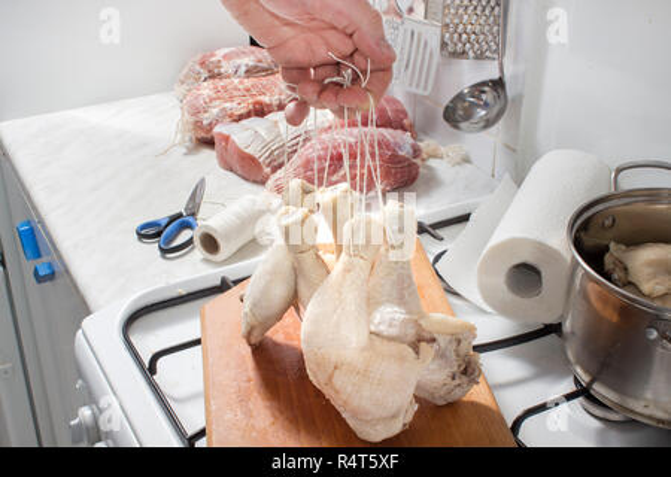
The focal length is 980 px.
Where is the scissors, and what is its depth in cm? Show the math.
Position in the image: (175, 224)
Edge pixels: (142, 240), (205, 187)
Size in the image = sqrt((205 - 142)^2 + (240 - 187)^2) = 82 px
Physical size ≈ 9.9 cm
Distance = focal length * physical size / size in the image = 980 * 9.9 / 82 = 118.3 cm
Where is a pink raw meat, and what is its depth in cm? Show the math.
Position in the image: (269, 137)
Edge pixels: (216, 154), (406, 111)
Size in the image = sqrt((406 - 216)^2 + (154 - 111)^2) = 195 px
Physical size ≈ 25.9 cm
Distance = focal length * physical size / size in the image = 980 * 25.9 / 195 = 130.2 cm
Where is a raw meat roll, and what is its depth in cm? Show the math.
Position in the image: (354, 145)
Edge pixels: (269, 179), (421, 154)
Size in the image = sqrt((421 - 269)^2 + (179 - 154)^2) = 154 px
Physical size ≈ 19.2 cm
Distance = focal length * physical size / size in the image = 980 * 19.2 / 154 = 122.2 cm
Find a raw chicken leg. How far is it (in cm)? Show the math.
Position in the image: (358, 351)
Edge pixels: (346, 225), (379, 440)
Size in the image = sqrt((379 - 346)^2 + (440 - 225)^2) = 218 px
Physical size ≈ 17.7 cm
Distance = focal length * physical size / size in the image = 980 * 17.7 / 218 = 79.6 cm
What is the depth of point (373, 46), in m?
1.027
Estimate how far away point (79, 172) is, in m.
1.340
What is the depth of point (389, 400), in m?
0.797
